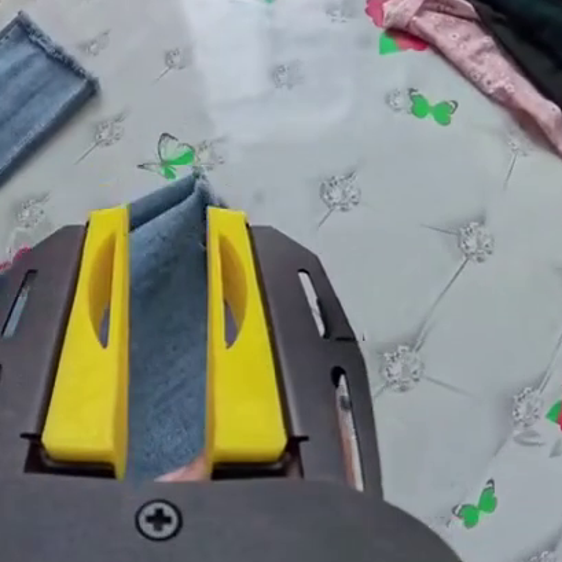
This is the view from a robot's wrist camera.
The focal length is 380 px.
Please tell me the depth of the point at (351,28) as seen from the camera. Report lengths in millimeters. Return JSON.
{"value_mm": 354}
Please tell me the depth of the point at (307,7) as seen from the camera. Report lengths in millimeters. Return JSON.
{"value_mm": 363}
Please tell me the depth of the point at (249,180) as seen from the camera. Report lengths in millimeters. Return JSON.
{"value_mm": 311}
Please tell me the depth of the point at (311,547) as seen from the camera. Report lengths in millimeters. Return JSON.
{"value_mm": 51}
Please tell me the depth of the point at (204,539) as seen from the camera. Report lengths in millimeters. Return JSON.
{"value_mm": 48}
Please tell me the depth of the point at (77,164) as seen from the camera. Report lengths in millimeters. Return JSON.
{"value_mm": 319}
